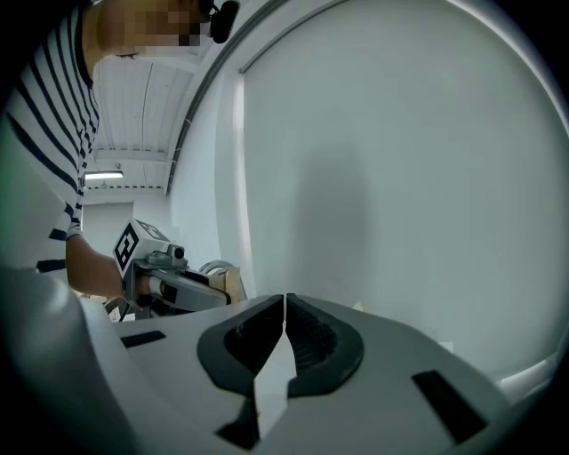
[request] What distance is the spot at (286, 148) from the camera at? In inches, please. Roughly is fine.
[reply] 20 inches.
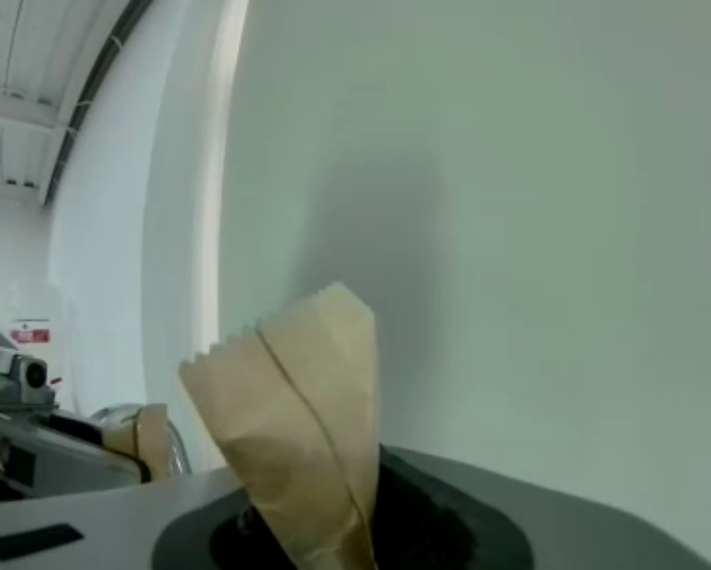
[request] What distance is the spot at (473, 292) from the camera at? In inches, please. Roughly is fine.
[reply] 13 inches.
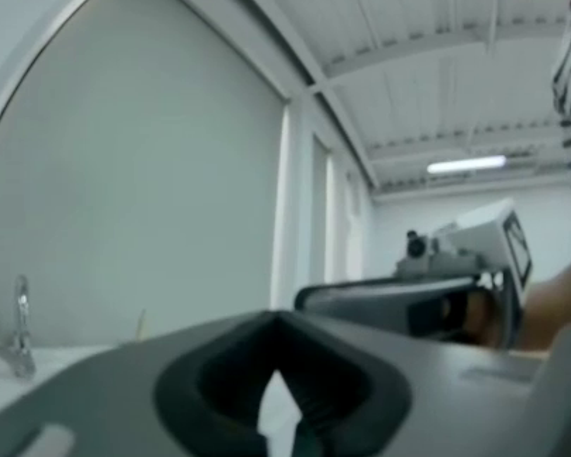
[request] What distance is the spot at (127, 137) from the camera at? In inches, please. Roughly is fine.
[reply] 25 inches.
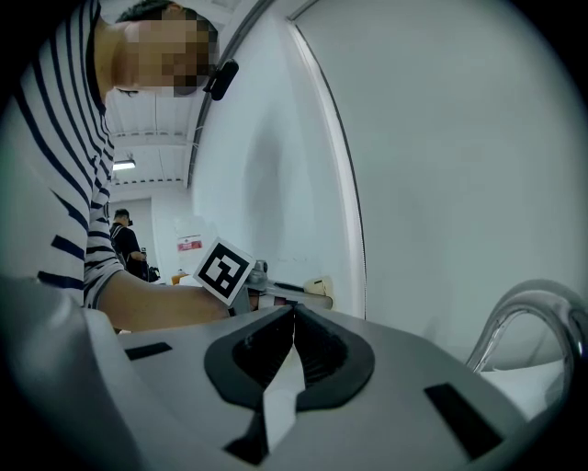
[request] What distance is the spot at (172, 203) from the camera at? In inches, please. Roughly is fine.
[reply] 110 inches.
